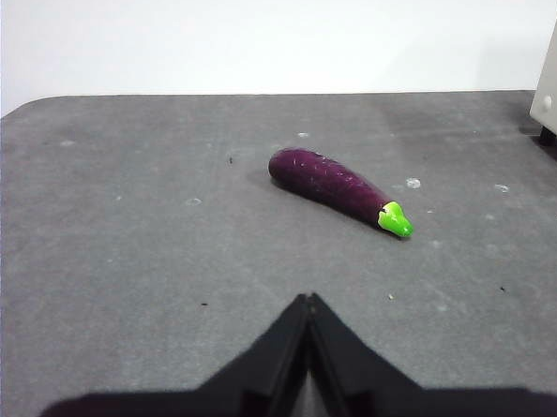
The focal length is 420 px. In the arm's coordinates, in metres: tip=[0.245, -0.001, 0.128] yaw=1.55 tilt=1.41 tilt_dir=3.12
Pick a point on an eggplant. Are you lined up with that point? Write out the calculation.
Eggplant: pixel (338, 188)
Going straight down, the gripper lands: below the picture
Offset right in the picture ≈ 0.029 m
Offset up in the picture ≈ 0.269 m
Picture right, in the arm's axes = (cos(yaw), sin(yaw)) = (cos(1.55), sin(1.55)) = (0.021, 1.000)
Picture up, in the arm's axes = (-sin(yaw), cos(yaw)) = (-1.000, 0.021)
Move = offset right · picture right + offset up · picture up = 0.029 · (0.021, 1.000) + 0.269 · (-1.000, 0.021) = (-0.268, 0.035) m
Goal = tip + move = (0.245, -0.001) + (-0.268, 0.035) = (-0.023, 0.034) m
Length of the move = √((-0.268)² + 0.035²) = 0.270 m
Lined up (within 0.02 m)? 0.270 ≥ 0.02, so no
